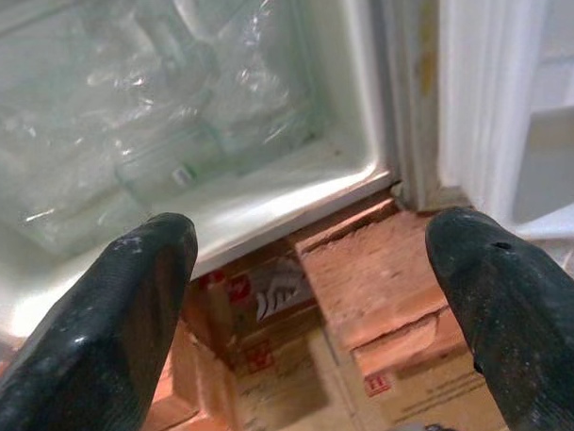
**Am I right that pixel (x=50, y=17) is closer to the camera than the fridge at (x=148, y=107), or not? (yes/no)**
yes

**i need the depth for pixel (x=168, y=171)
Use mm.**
406 mm

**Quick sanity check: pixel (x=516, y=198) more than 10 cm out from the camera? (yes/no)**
yes

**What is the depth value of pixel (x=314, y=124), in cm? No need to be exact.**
42 cm

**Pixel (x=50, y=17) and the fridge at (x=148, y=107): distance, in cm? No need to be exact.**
10 cm

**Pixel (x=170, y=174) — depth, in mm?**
409 mm

